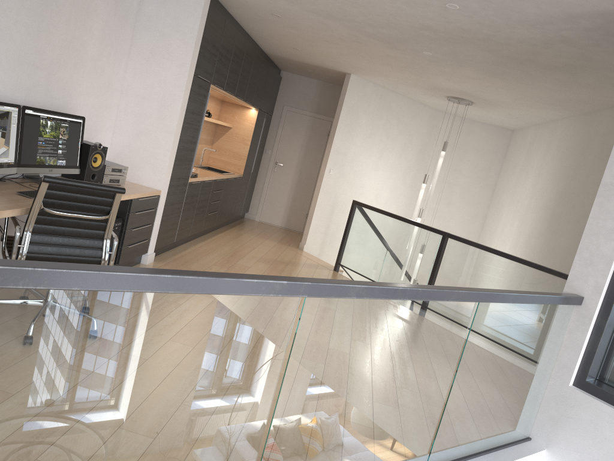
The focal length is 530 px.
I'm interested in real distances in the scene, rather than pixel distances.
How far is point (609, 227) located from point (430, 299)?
147cm

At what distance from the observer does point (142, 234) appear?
16.3 feet

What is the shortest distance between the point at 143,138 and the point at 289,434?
393cm

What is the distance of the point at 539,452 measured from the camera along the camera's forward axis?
3002mm

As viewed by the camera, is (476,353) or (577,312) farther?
(577,312)

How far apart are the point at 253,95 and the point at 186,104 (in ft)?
8.87

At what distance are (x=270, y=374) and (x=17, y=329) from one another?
2.54 ft

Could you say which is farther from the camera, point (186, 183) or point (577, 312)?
point (186, 183)

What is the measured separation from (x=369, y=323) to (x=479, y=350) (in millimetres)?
821

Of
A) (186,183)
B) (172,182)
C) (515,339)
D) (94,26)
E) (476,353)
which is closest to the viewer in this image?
(476,353)

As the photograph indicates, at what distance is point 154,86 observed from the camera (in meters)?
5.02

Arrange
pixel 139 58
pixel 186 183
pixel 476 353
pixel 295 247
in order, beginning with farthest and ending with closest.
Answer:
pixel 295 247 → pixel 186 183 → pixel 139 58 → pixel 476 353

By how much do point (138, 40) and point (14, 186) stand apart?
2079 mm

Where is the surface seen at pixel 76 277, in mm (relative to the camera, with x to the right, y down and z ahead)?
(-523, 107, 1206)

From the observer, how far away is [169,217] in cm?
559

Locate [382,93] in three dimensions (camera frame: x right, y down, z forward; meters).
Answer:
(1.16, -2.10, 8.19)

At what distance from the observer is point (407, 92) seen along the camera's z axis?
315 inches

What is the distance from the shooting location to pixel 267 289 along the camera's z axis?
5.11 feet

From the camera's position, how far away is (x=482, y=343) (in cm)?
247

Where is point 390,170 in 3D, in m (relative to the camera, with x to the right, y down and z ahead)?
(1.38, -0.99, 8.77)

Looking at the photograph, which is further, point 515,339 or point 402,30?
point 402,30

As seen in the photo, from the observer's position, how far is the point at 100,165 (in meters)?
4.48

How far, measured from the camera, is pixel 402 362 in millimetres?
2119
